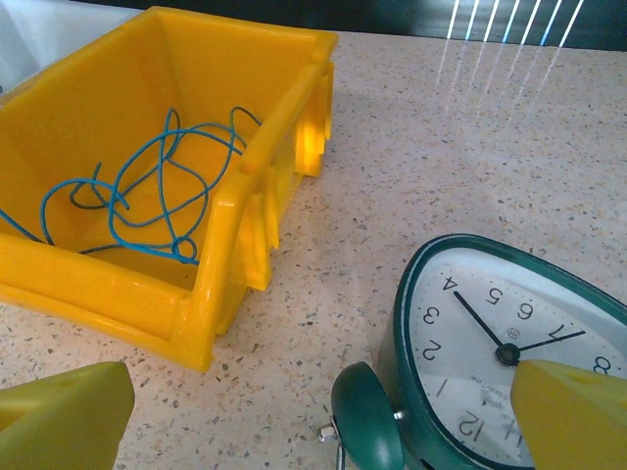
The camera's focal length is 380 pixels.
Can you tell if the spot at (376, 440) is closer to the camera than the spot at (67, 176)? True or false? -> true
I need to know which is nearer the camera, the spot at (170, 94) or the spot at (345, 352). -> spot at (345, 352)
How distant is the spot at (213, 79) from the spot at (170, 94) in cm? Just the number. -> 3.2
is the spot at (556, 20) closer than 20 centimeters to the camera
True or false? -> false
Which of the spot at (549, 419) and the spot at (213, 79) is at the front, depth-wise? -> spot at (549, 419)
